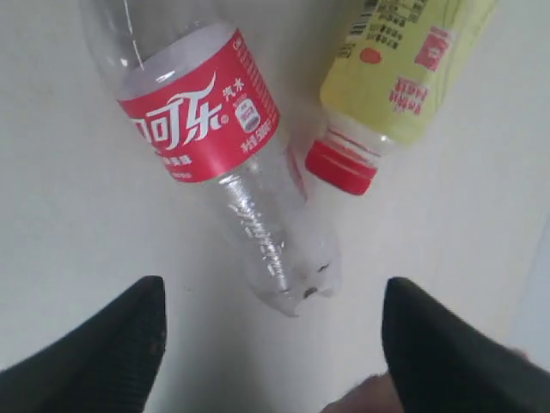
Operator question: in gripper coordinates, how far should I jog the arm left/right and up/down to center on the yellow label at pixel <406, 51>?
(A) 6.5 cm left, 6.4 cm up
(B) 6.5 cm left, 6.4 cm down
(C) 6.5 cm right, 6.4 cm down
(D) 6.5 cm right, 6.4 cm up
D
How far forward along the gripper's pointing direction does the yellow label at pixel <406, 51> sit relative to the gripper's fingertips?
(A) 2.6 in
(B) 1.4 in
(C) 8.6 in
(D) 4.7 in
D
